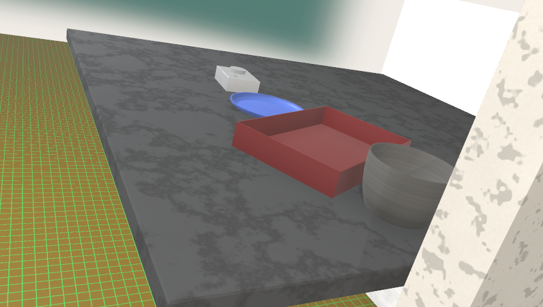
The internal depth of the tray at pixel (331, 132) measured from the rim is 4.0 cm.
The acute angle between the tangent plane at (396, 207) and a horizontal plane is 75°.
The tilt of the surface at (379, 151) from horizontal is 88°.
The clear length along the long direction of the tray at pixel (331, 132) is 28.6 cm.
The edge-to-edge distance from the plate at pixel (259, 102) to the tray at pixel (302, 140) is 1.2 cm.
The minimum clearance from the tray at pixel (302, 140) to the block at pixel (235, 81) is 18.8 cm.
